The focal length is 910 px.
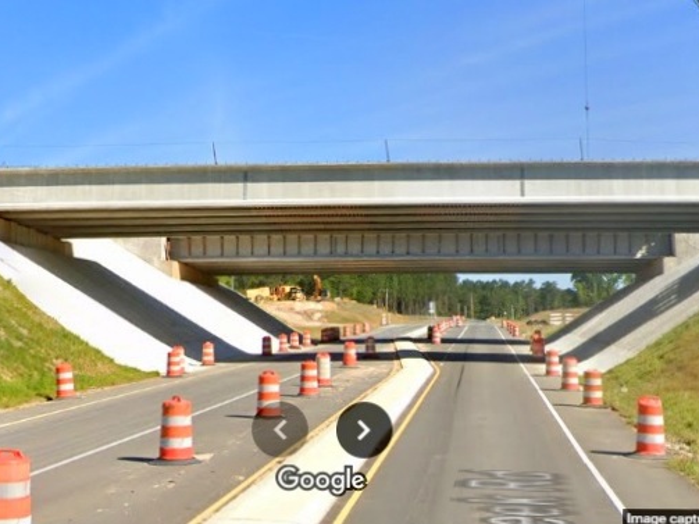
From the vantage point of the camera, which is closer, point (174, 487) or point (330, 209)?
point (174, 487)

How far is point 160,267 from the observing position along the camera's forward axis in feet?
214

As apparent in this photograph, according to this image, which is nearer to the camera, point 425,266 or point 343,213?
point 343,213

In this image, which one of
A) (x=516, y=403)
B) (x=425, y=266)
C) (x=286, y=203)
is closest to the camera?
(x=516, y=403)

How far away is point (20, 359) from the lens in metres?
29.8

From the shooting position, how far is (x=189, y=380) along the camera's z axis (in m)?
34.0

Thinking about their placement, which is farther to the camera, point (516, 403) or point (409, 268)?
point (409, 268)

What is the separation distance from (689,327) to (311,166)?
58.9 ft

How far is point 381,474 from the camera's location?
41.5ft

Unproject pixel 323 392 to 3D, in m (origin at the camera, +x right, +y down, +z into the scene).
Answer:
(-0.78, 3.90, 27.27)

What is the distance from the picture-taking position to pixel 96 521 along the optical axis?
31.9ft

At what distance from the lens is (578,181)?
41.1 metres

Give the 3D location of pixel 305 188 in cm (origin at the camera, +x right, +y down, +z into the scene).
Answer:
(-206, -342, 4242)

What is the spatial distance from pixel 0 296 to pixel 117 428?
63.8 ft

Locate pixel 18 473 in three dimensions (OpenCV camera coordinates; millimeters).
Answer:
(-2899, 1853, 8083)

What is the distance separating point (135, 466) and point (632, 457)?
311 inches

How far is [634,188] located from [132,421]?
28101 millimetres

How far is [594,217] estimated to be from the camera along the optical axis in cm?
4633

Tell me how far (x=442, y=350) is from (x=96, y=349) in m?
26.8

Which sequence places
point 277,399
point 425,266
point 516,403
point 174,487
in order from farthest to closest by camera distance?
point 425,266 > point 516,403 > point 277,399 > point 174,487

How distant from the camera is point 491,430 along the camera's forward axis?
18.0 metres

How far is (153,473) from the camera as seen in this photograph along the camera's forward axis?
12932 mm

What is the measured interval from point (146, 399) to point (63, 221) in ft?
80.2
